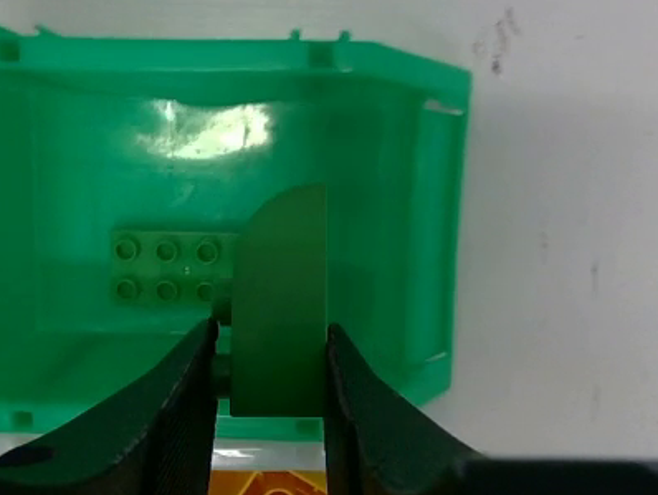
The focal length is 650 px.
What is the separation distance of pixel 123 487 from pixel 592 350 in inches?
10.25

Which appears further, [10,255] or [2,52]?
[10,255]

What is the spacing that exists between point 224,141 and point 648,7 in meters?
0.177

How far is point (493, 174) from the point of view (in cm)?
27.0

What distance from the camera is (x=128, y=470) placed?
0.219ft

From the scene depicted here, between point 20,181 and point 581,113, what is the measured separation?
0.225 m

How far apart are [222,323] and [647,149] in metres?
0.208

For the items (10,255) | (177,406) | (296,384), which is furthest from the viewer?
(10,255)

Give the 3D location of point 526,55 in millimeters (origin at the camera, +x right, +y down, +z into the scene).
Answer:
(79, -77, 263)

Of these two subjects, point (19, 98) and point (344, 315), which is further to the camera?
point (344, 315)

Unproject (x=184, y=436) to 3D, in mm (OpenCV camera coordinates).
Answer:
(-22, 28, 95)

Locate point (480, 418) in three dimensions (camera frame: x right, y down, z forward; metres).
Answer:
(0.066, 0.075, 0.287)

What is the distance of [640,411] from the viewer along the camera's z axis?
0.290 m

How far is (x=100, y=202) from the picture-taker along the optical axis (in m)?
0.262

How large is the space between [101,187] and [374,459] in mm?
218

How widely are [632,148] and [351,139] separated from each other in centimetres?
11.6

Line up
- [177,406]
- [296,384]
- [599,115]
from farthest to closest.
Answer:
[599,115] > [296,384] > [177,406]

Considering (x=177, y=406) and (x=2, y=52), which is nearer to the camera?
(x=177, y=406)

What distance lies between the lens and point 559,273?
0.278m

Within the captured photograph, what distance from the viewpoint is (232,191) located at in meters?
0.264

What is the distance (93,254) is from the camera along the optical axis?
0.868 feet

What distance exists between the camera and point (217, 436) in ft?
0.659

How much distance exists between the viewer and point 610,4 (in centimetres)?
26.1
